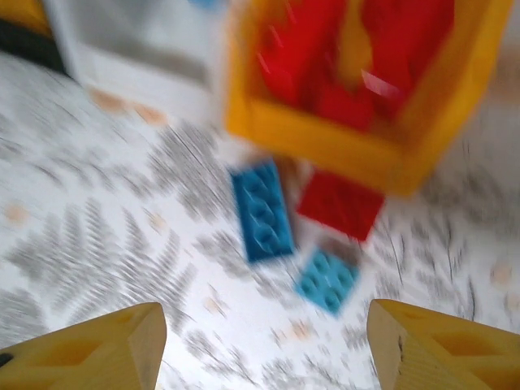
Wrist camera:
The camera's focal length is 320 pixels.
> If the image were flipped horizontally, which would be further left, the red brick near (341, 205) or the long blue brick near (262, 213)?
The red brick
> If rows were numbered upward starting from the bottom edge, which of the small blue brick near (327, 280) or the red brick near (341, 205) would be in a higher-numbered row?
The red brick
> If the arm must stay on the far side of the red brick near (341, 205) from the long blue brick near (262, 213), which side of the red brick near (341, 205) should it be on, left or right?
Right
